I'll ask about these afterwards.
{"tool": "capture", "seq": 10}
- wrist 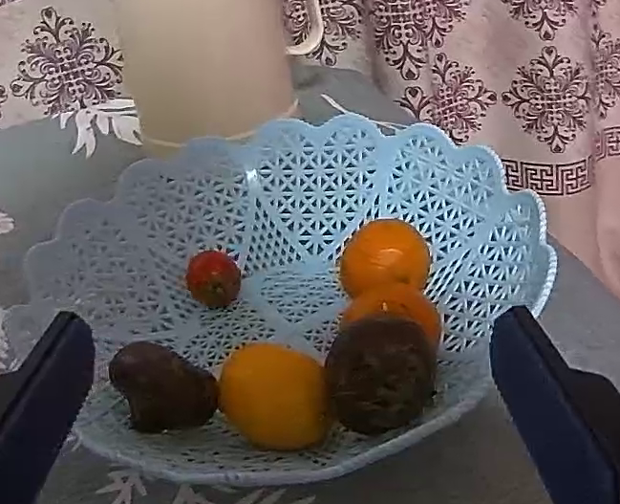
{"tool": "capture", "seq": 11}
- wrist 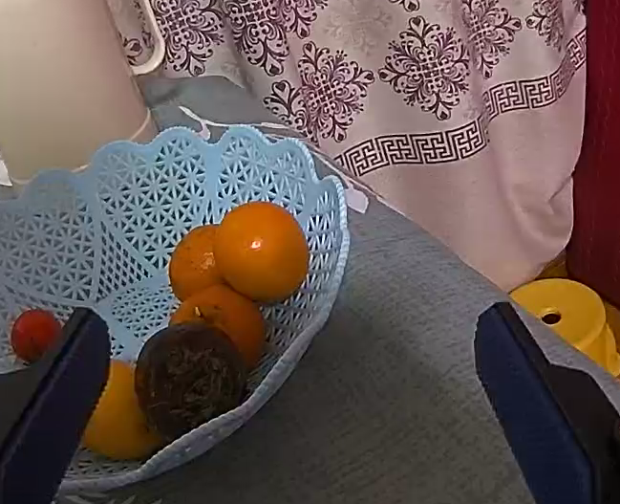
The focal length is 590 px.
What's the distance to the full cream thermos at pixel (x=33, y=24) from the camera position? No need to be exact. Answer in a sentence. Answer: The full cream thermos at pixel (x=33, y=24) has a depth from the camera of 34 cm.
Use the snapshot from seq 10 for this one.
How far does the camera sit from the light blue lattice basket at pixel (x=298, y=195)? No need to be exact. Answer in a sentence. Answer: The depth of the light blue lattice basket at pixel (x=298, y=195) is 31 cm.
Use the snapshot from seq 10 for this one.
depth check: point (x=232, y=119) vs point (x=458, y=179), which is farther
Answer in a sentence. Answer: As for point (x=232, y=119) and point (x=458, y=179), the farther away is point (x=232, y=119).
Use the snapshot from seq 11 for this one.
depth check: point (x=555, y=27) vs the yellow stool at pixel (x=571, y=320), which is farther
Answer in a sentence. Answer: Between point (x=555, y=27) and the yellow stool at pixel (x=571, y=320), the more distant from the lens is the yellow stool at pixel (x=571, y=320).
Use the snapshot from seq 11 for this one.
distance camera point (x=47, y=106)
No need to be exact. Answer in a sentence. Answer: The scene depth at point (x=47, y=106) is 36 cm.
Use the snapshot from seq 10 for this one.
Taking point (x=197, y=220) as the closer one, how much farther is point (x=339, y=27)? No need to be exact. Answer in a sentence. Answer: Depth-wise, point (x=339, y=27) exceeds point (x=197, y=220) by 34 cm.
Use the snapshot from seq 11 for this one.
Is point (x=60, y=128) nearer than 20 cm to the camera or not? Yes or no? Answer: No.
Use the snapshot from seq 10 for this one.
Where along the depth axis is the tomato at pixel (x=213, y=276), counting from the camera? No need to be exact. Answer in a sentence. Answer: The picture puts the tomato at pixel (x=213, y=276) at a depth of 27 cm.
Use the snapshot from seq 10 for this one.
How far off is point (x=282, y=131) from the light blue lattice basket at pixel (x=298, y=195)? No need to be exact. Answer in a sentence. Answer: Measured point to point, the light blue lattice basket at pixel (x=298, y=195) and point (x=282, y=131) are 4 cm apart.
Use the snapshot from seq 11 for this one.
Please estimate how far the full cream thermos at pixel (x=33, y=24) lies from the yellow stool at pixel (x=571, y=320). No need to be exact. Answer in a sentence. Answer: The distance of the full cream thermos at pixel (x=33, y=24) from the yellow stool at pixel (x=571, y=320) is about 93 cm.
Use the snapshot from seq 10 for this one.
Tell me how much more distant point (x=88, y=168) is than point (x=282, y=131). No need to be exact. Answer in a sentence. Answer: Along the viewing axis, point (x=88, y=168) lies beyond point (x=282, y=131) by 13 cm.
